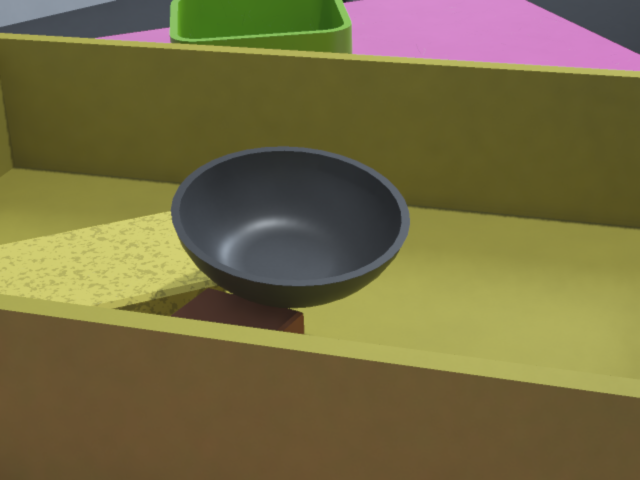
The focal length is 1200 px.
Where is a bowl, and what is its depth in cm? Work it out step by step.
Pixel: (289, 224)
Edges: (174, 228), (408, 228)
Size in the image = 408 - 174 = 234 px
Actual size ≈ 8.2 cm
Distance from the camera = focal length * actual size / size in the image = 1200 * 8.2 / 234 = 42.1 cm
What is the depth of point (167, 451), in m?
0.37
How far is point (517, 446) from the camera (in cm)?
32.5
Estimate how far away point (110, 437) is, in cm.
37.1
